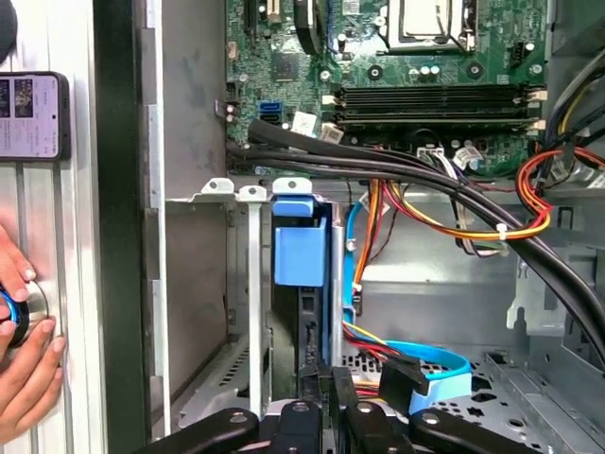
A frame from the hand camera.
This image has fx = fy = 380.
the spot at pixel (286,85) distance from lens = 30 centimetres
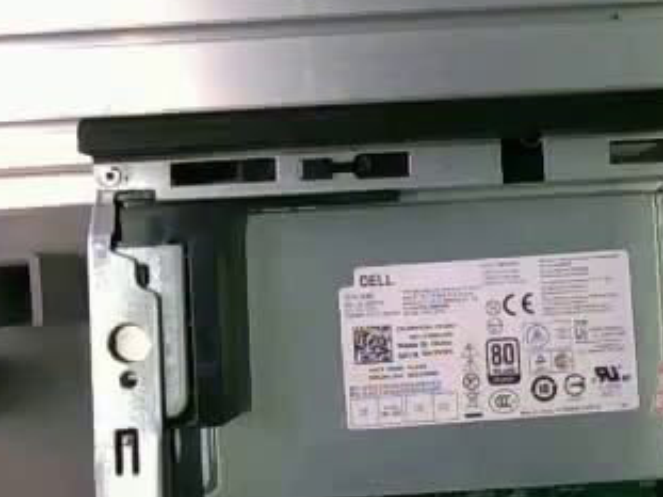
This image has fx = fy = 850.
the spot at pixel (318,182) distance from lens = 22 centimetres
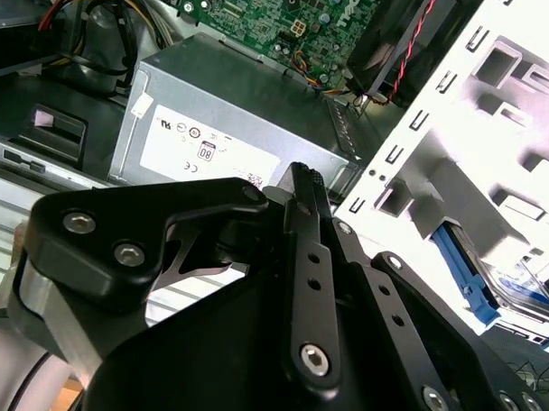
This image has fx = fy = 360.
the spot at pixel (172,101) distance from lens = 20 centimetres
